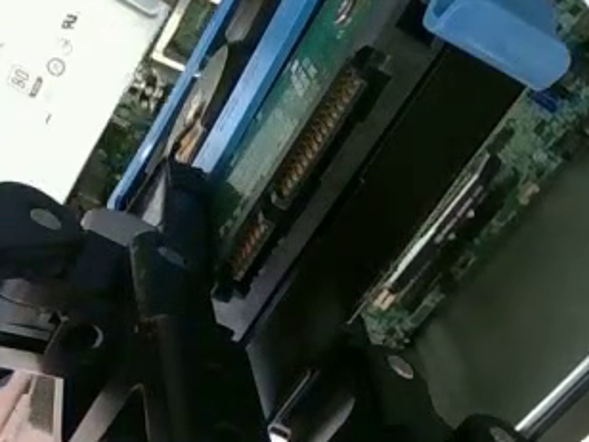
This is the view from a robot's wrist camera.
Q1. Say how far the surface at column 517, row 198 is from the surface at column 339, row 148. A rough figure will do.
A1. 15 inches

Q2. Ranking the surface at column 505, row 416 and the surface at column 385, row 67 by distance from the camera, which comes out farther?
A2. The surface at column 505, row 416

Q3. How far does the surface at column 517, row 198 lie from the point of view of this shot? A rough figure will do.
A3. 19 inches

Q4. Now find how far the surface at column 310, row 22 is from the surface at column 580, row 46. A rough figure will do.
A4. 13 inches

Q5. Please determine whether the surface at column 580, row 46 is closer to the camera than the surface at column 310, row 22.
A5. No

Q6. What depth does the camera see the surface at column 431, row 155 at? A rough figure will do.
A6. 5 inches

